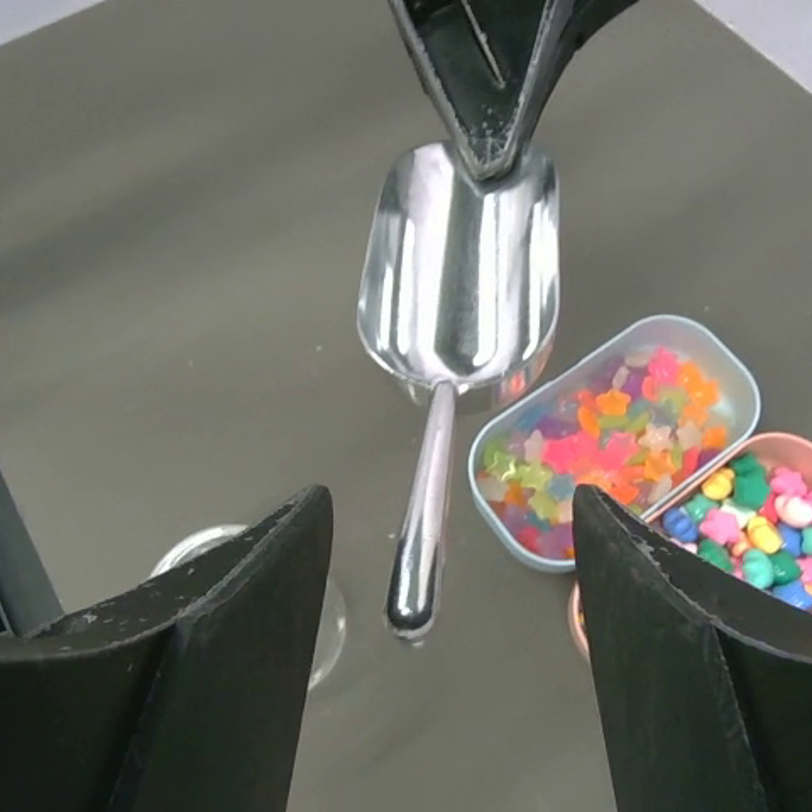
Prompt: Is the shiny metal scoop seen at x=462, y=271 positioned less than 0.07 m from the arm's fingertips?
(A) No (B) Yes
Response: A

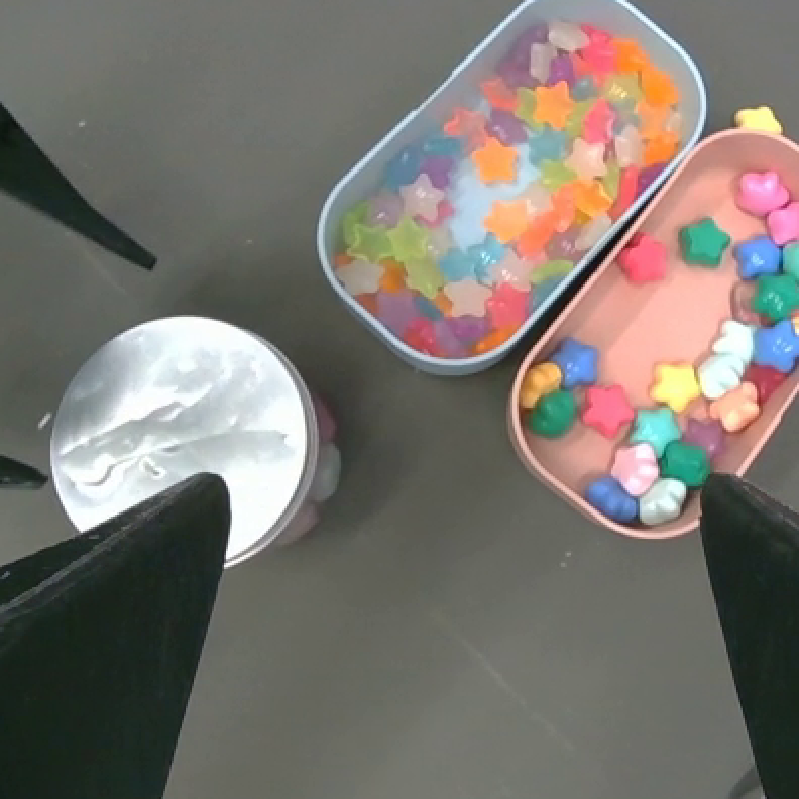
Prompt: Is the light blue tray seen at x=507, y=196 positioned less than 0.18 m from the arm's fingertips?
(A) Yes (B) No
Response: B

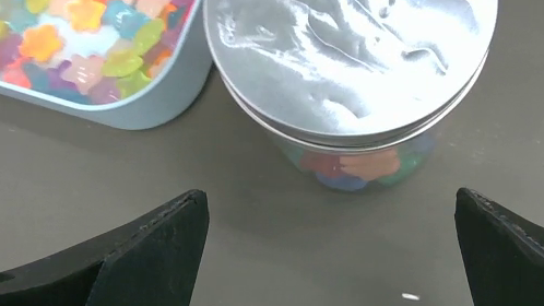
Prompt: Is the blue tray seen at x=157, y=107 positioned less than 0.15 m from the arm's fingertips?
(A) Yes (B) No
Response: A

